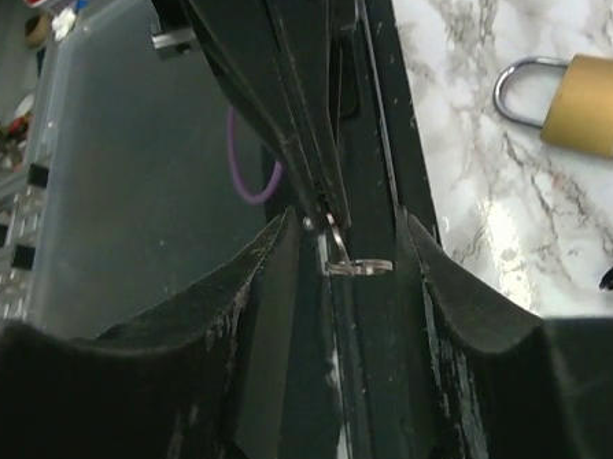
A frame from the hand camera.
Which half of the photo would a careless crop have to discard to lose the brass padlock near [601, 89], left or right?
Answer:
right
If the brass padlock were pushed sideways toward the image's nearest edge, would it go right or left?
Answer:
right
